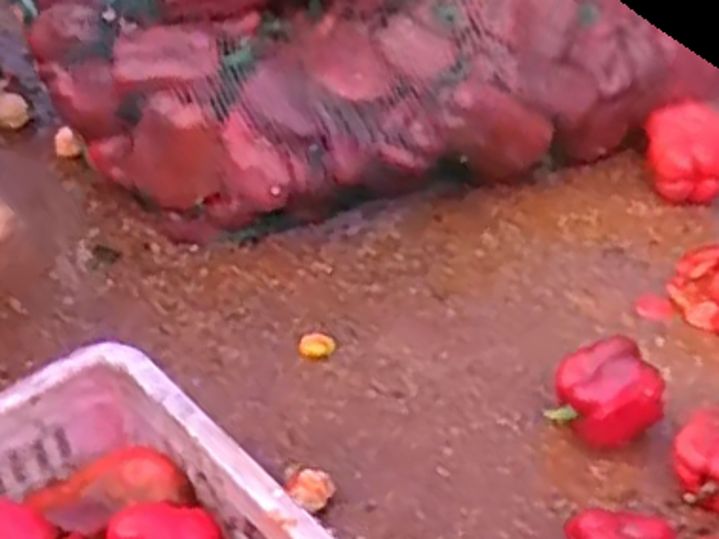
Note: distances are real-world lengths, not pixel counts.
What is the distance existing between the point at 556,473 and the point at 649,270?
0.310 metres

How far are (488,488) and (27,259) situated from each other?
598mm

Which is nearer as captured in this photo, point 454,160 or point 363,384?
point 363,384

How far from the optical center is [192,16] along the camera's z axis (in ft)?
3.850

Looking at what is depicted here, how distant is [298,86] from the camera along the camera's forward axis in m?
1.182

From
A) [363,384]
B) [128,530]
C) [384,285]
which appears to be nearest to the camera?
[128,530]

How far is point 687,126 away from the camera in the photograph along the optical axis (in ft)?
4.190

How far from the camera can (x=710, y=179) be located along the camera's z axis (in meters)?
1.248

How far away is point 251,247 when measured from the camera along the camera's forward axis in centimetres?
125.4

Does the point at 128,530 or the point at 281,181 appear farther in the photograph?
the point at 281,181

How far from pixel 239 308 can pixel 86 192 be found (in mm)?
295

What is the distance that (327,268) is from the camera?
1.220m

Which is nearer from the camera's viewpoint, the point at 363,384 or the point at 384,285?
the point at 363,384

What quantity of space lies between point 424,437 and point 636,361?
20.5cm

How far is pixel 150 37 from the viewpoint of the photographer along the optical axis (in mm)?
1180

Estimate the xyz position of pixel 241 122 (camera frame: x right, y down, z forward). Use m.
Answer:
(-0.124, -0.155, 1.171)

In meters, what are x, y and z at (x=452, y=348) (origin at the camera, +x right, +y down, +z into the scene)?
(0.094, 0.080, 1.125)

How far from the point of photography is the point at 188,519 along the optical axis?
669 millimetres

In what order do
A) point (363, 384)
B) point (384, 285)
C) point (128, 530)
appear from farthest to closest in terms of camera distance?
point (384, 285)
point (363, 384)
point (128, 530)

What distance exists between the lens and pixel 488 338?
1.136 metres

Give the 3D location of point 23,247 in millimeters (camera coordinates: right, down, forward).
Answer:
(-390, -26, 1273)

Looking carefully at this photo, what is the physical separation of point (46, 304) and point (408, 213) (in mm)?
422

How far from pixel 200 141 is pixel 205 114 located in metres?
0.031
